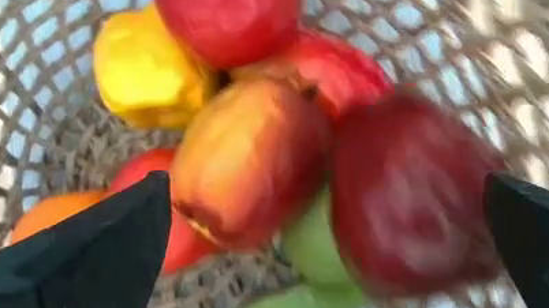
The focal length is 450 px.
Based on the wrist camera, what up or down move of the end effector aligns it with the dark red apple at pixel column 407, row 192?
Down by 13 mm.
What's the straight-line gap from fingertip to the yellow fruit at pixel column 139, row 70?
179 mm.
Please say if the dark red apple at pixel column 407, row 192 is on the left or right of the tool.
Right.
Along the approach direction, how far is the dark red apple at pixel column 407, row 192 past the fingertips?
21 mm.
